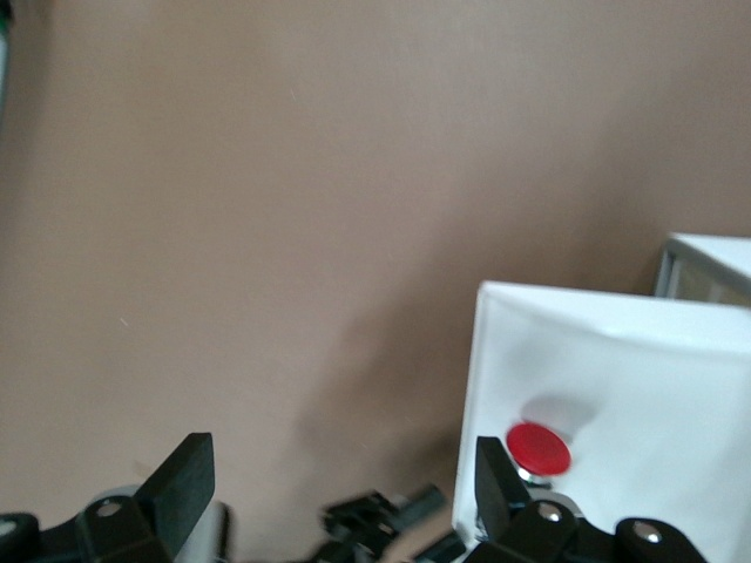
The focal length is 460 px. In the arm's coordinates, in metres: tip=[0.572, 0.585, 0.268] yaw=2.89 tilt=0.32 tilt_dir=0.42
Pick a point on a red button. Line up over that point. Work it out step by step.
Red button: pixel (538, 450)
Going straight down, the gripper lands at: (437, 260)
Gap right in the image: about 0.080 m
Gap up in the image: about -0.067 m
Image right, in the arm's axes = (cos(yaw), sin(yaw)) = (cos(2.89), sin(2.89)) = (-0.969, 0.249)
Image up, in the arm's axes = (-sin(yaw), cos(yaw)) = (-0.249, -0.969)
Move = gap right * image right + gap up * image up = 0.080 * (-0.969, 0.249) + (-0.067) * (-0.249, -0.969) = (-0.061, 0.085) m
Target = tip + move = (0.572, 0.585) + (-0.061, 0.085) = (0.511, 0.670) m
Distance to move = sqrt((-0.061)^2 + 0.085^2) = 0.105 m
Lined up to begin with (within 0.02 m)? 0.105 >= 0.02, so no
